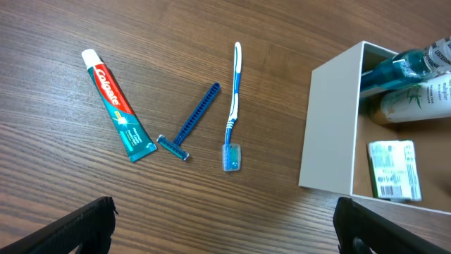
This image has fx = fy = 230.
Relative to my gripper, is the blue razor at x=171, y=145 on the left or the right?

Left

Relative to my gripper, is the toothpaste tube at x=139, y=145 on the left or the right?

Left

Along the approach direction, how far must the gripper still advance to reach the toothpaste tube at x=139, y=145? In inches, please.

6.8 inches

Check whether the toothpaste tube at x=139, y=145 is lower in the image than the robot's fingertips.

No

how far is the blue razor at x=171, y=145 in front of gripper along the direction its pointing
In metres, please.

0.181 metres

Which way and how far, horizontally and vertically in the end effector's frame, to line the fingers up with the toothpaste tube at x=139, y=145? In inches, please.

Left: 4.2 inches, down: 2.8 inches

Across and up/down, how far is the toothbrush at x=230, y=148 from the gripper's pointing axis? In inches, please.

Right: 0.3 inches, down: 3.6 inches

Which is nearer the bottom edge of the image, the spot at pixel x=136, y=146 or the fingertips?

The fingertips

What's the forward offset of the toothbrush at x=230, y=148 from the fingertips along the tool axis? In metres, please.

0.197 metres

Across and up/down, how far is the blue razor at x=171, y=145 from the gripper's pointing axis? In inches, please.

Left: 2.7 inches, down: 3.0 inches

